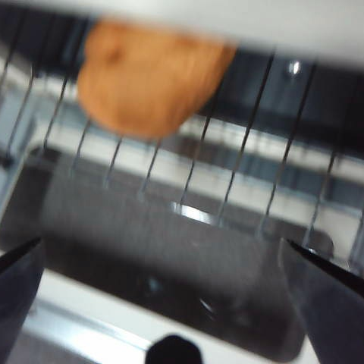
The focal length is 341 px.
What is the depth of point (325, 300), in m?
0.105
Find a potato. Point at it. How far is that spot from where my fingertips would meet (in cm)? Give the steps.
Where the fingertips would meet: pixel (168, 246), depth ≈ 13.4 cm
Potato: pixel (149, 76), depth ≈ 13.9 cm
Forward = object depth - fingertip depth = 13.9 - 13.4 = 0.5 cm
Right of the fingertips ≈ -0.8 cm
Down from the fingertips ≈ -6.8 cm
Distance = √(forward² + right² + down²) = √(0.5² + (-0.8)² + (-6.8)²) = 6.9 cm
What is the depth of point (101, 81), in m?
0.145
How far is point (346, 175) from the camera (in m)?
0.218
